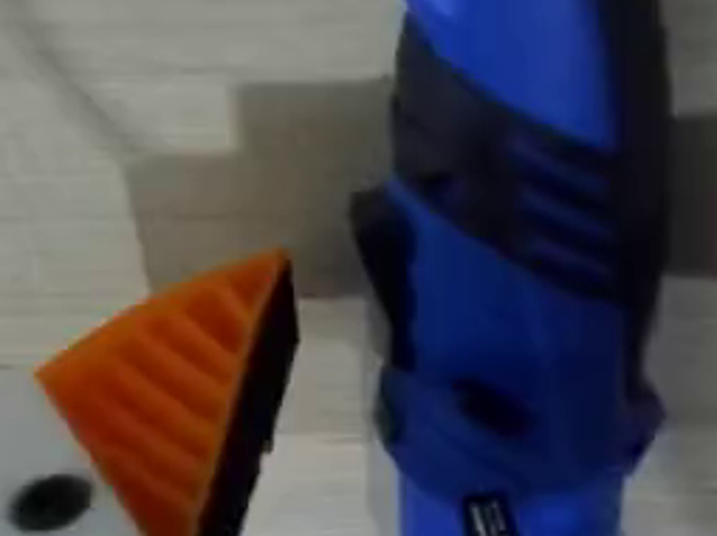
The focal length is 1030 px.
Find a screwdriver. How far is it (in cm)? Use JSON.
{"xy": [512, 108], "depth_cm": 15.6}
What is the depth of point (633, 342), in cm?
18.6
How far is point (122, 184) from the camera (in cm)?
20.3
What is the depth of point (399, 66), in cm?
16.6
